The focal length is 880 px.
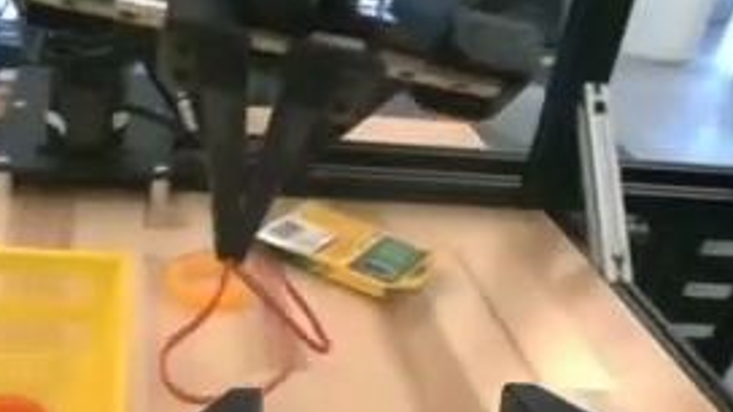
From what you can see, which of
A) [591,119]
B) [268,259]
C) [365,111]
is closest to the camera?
[365,111]

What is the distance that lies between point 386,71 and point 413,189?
14.93 inches

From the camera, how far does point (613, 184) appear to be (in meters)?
0.65

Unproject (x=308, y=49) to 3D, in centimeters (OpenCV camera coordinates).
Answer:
(-1.9, -5.1, 28.9)

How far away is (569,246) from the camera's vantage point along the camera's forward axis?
2.186 ft

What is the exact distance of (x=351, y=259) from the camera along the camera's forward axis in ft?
1.86

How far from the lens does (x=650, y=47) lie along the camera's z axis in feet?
13.68

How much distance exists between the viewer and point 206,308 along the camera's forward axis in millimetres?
503

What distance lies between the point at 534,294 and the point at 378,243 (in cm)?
10.9

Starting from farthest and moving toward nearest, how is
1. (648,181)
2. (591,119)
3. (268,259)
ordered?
(648,181) → (591,119) → (268,259)

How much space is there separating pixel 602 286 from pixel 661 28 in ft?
12.52

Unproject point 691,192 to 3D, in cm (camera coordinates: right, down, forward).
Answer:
(26.9, -1.0, 74.4)

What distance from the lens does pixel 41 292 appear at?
425mm

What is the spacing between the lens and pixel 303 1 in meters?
0.29

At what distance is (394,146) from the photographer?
73.0 centimetres

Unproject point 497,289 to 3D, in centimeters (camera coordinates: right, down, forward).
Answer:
(8.6, 5.6, 58.5)

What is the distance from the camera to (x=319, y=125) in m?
0.30

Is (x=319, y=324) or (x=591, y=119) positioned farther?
(x=591, y=119)

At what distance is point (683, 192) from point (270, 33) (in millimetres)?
535

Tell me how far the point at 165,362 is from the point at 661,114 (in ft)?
11.29

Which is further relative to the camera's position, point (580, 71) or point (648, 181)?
point (648, 181)

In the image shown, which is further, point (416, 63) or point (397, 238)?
point (397, 238)

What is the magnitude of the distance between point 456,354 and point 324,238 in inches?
5.00
